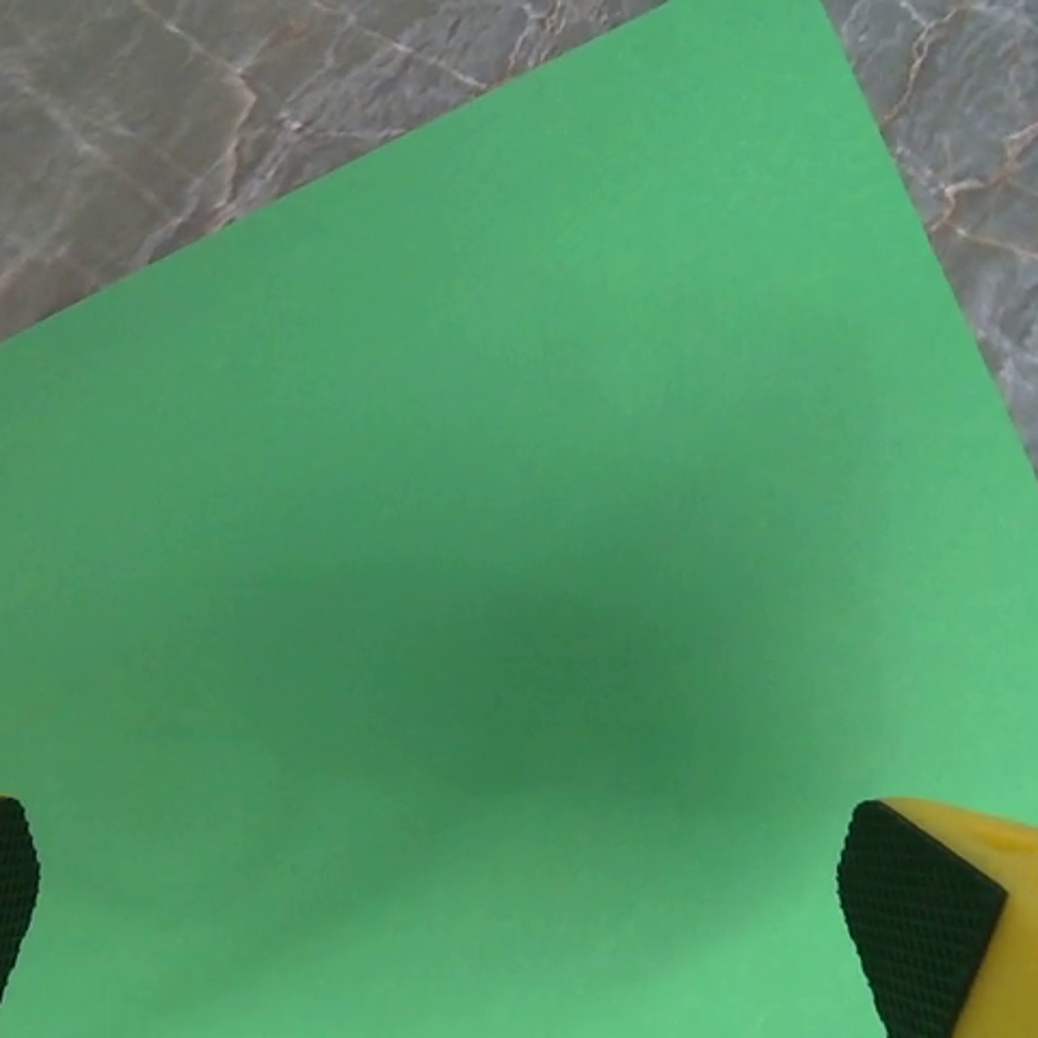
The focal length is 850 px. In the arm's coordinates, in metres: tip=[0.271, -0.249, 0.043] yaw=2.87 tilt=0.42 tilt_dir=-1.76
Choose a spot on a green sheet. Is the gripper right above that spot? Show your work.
Green sheet: at (435, 539)
Going straight down, the gripper lands at: (446, 746)
Error right in the picture ≈ 0.000 m
Error up in the picture ≈ 0.031 m
Picture right, in the arm's axes = (cos(yaw), sin(yaw)) = (cos(2.87), sin(2.87)) = (-0.963, 0.268)
Picture up, in the arm's axes = (-sin(yaw), cos(yaw)) = (-0.268, -0.963)
Move = error right * picture right + error up * picture up = 0.000 * (-0.963, 0.268) + 0.031 * (-0.268, -0.963) = (-0.008, -0.030) m
Goal = tip + move = (0.271, -0.249) + (-0.008, -0.030) = (0.263, -0.279) m
Distance to move = sqrt((-0.008)^2 + (-0.030)^2) = 0.031 m
Lined up (within 0.02 m)? 0.031 >= 0.02, so no
